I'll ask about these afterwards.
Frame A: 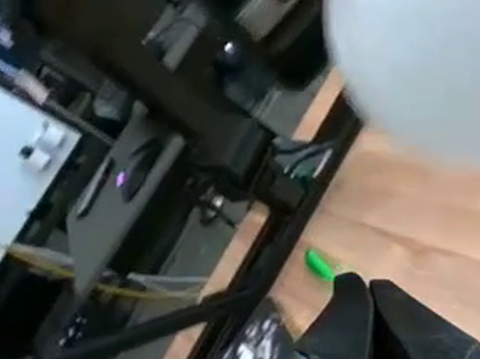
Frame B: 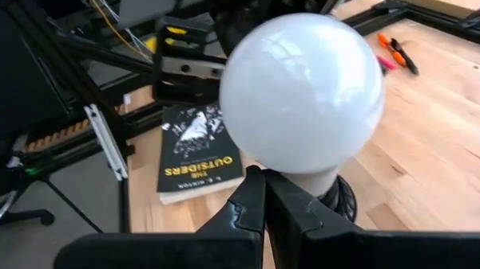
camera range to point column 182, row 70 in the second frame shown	173 millimeters
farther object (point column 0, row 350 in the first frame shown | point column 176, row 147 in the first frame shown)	point column 0, row 350 in the first frame shown
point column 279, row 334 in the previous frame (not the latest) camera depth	581 millimeters
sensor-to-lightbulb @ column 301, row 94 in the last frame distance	82 millimeters
